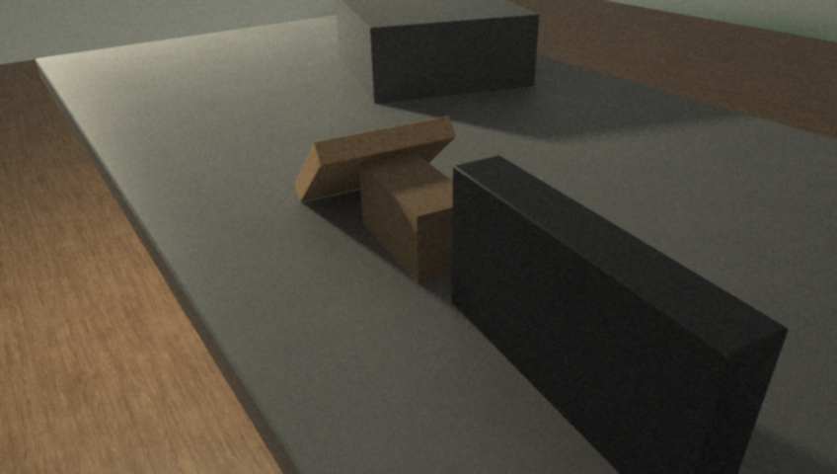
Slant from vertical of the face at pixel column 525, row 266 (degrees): 0 deg
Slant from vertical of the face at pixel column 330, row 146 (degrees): 41 deg
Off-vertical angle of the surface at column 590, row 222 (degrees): 90 deg
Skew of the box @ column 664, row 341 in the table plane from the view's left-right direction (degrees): 62 deg
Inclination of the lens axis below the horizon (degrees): 30 deg
